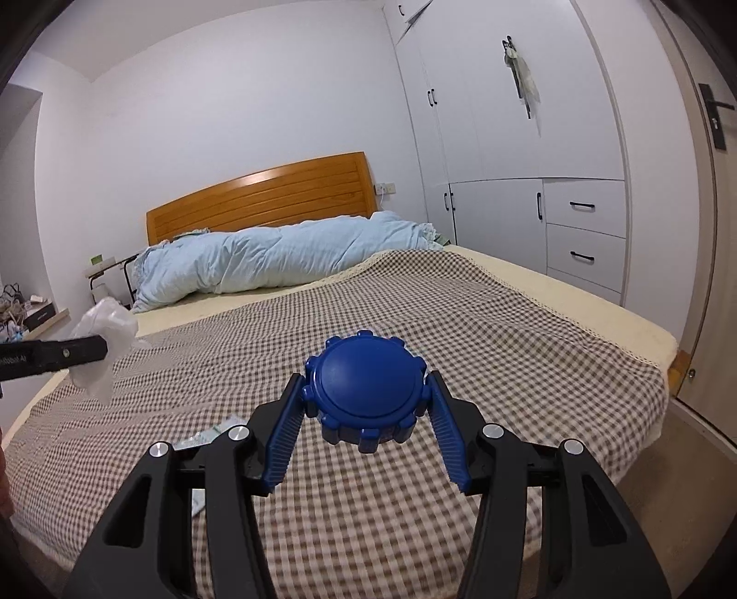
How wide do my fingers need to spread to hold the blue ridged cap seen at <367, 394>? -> 4.8 cm
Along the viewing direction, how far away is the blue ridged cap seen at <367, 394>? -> 10.2 cm
